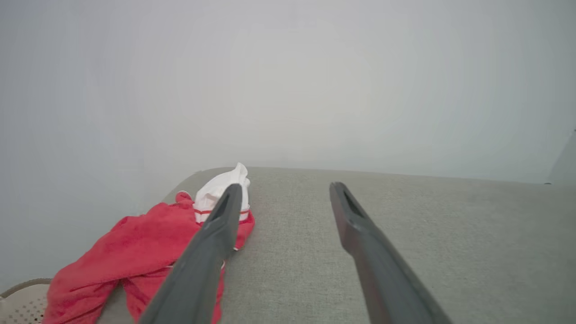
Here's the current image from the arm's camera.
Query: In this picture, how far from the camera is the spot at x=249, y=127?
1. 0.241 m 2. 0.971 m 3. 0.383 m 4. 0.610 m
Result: 4.
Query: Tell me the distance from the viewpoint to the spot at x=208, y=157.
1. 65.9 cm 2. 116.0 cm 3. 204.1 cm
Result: 1.
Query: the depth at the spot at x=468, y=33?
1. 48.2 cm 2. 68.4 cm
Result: 1.
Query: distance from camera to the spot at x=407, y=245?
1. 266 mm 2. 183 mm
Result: 1.
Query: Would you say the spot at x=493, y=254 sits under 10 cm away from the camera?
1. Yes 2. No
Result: 2.
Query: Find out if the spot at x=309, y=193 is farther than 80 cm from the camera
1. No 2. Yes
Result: 1.
